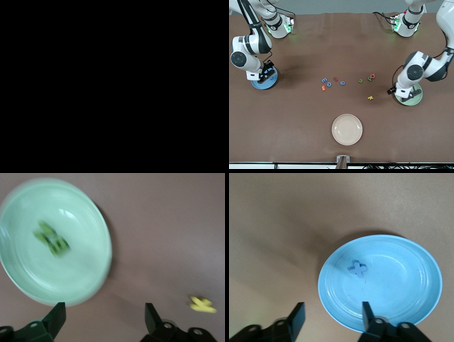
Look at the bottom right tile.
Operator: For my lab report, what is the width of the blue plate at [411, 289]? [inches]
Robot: Probably around 7.6 in.
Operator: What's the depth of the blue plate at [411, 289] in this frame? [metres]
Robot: It's 0.237 m away.
